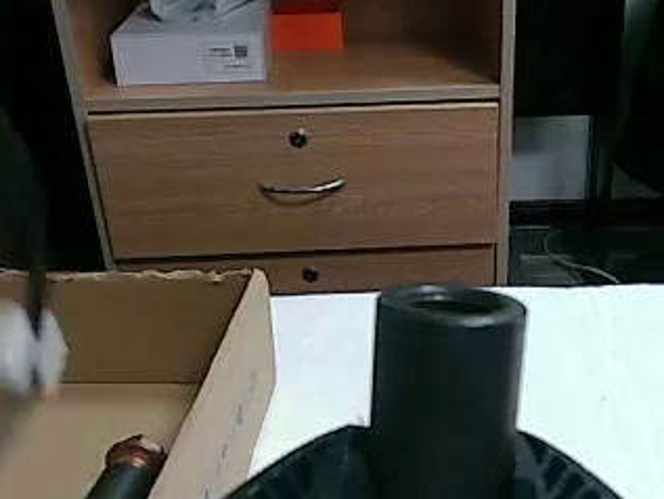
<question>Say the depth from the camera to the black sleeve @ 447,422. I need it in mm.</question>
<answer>115</answer>
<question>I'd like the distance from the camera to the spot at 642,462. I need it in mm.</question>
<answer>330</answer>
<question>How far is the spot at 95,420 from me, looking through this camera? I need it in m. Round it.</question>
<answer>0.38</answer>
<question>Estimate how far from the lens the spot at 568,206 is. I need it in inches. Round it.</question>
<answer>80</answer>
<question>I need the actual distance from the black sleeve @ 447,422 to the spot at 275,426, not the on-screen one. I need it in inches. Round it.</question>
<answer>10</answer>
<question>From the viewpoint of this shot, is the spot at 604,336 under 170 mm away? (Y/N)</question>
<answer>N.</answer>
